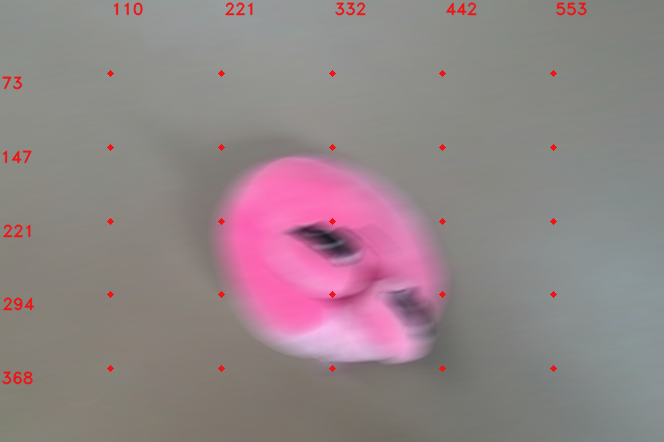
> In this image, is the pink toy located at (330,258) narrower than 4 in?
no
